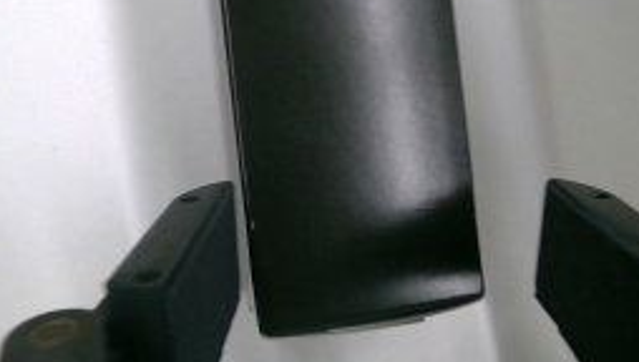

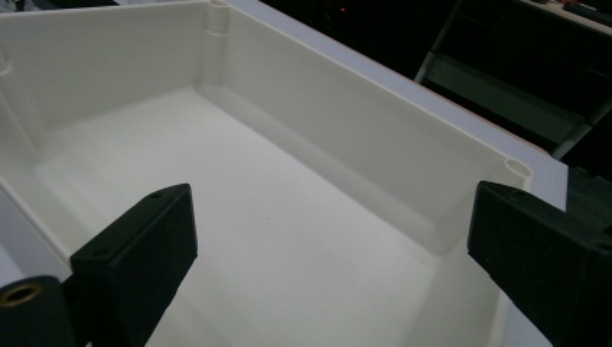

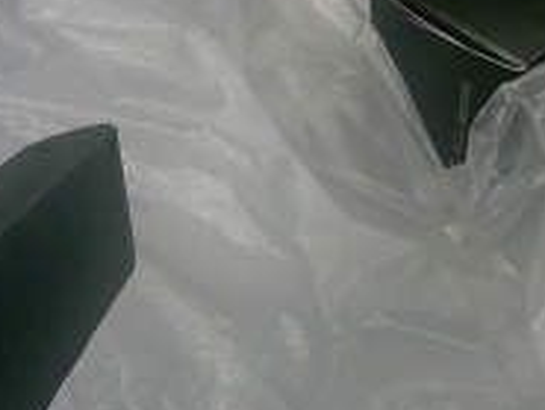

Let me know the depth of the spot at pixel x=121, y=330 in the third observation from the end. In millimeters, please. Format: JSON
{"answer_mm": 68}
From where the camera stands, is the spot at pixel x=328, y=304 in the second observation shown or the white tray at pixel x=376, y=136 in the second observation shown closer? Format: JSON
{"answer": "spot at pixel x=328, y=304 in the second observation shown"}
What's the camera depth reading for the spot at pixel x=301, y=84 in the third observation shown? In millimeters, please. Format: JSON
{"answer_mm": 110}
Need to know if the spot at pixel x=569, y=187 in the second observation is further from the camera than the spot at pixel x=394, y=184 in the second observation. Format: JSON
{"answer": true}
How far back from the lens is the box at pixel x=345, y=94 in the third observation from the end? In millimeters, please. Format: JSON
{"answer_mm": 93}
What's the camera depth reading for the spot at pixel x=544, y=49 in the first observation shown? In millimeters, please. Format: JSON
{"answer_mm": 166}
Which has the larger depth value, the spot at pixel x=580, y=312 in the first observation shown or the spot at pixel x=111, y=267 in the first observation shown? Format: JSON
{"answer": "spot at pixel x=111, y=267 in the first observation shown"}
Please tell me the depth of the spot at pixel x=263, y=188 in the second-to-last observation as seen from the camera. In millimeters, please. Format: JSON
{"answer_mm": 242}
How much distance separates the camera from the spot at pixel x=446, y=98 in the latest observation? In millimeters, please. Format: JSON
{"answer_mm": 141}
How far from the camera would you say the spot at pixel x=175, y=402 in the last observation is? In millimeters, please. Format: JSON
{"answer_mm": 131}
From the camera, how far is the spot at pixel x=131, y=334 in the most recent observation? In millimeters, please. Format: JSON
{"answer_mm": 136}
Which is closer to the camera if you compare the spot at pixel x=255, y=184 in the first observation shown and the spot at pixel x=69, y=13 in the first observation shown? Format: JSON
{"answer": "spot at pixel x=255, y=184 in the first observation shown"}
